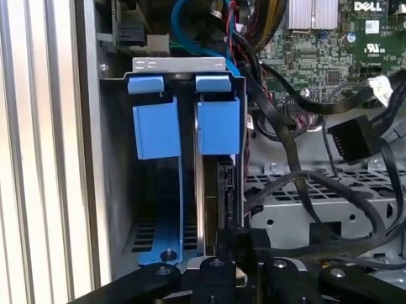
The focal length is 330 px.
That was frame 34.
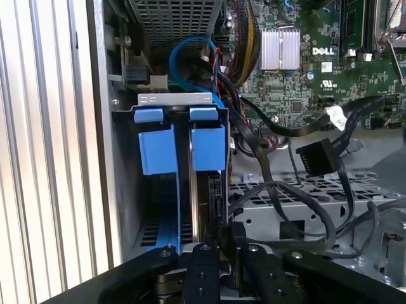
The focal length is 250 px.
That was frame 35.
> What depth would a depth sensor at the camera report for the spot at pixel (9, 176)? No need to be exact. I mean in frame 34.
13 in
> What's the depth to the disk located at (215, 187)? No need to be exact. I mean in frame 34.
7 in
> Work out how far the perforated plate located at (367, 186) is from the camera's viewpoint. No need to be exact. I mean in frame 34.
11 in
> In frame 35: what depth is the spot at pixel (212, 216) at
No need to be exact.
7 in
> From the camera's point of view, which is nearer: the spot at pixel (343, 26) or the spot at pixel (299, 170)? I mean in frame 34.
The spot at pixel (299, 170)
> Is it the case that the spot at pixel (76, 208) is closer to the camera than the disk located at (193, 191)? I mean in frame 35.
No
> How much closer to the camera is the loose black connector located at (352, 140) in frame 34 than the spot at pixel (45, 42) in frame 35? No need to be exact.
7 in
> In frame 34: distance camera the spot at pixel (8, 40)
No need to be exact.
12 in
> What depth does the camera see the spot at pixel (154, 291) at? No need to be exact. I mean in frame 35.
4 in
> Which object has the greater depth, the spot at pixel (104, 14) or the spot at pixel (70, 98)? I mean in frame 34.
The spot at pixel (70, 98)
